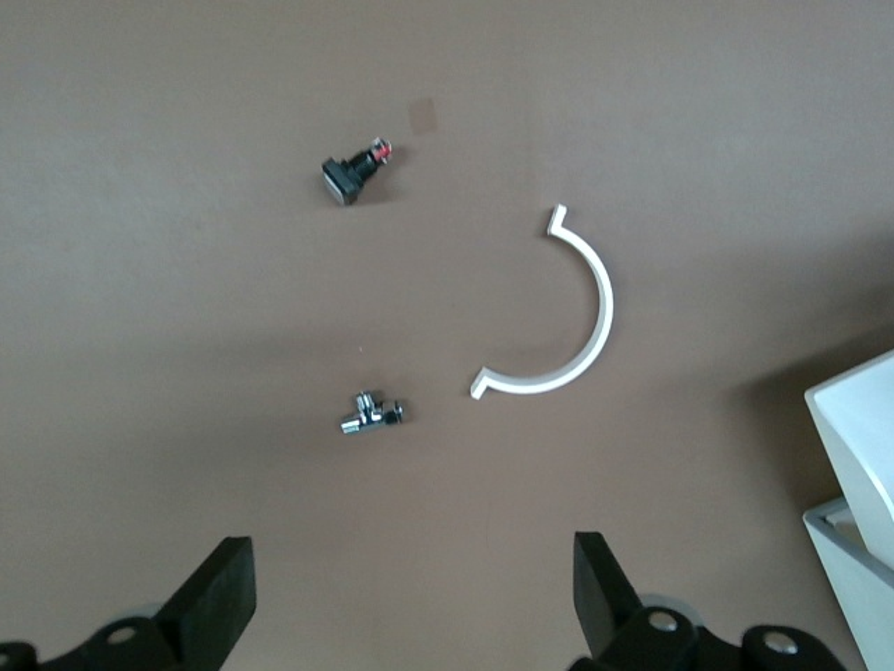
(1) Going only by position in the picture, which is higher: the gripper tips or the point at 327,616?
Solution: the gripper tips
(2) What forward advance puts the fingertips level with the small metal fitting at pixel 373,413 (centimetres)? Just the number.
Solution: 36.2
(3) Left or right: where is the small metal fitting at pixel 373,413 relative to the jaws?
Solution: left
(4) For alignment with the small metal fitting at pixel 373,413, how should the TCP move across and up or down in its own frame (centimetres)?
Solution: 6.6 to the left, 3.9 down
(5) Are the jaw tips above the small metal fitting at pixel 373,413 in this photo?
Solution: no
